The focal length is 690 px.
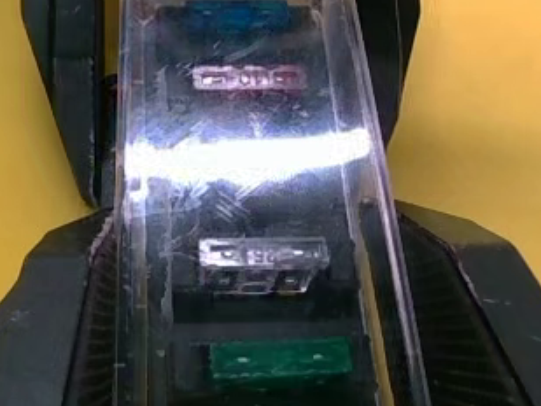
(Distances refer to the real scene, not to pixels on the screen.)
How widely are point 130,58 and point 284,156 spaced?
0.096 feet

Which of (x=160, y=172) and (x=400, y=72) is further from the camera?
(x=400, y=72)

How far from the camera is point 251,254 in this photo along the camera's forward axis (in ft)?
0.301

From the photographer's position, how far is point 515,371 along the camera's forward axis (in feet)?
0.217

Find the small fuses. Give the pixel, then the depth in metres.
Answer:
(282, 361), 0.084 metres

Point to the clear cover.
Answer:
[256,203]

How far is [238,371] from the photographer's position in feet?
0.272

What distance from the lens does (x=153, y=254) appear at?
9.1 centimetres

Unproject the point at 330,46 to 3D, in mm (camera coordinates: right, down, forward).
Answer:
(9, -25, 111)

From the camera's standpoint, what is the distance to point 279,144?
0.101 meters

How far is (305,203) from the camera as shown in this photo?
96 mm

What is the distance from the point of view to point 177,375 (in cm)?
8.4

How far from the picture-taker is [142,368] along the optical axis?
0.083 metres

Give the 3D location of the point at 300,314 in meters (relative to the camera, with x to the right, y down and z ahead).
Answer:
(0.003, 0.014, 0.089)

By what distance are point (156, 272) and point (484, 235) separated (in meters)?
0.041

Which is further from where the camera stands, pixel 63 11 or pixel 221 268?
pixel 63 11

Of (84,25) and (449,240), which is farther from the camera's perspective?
(84,25)

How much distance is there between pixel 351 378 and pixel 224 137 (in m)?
0.038
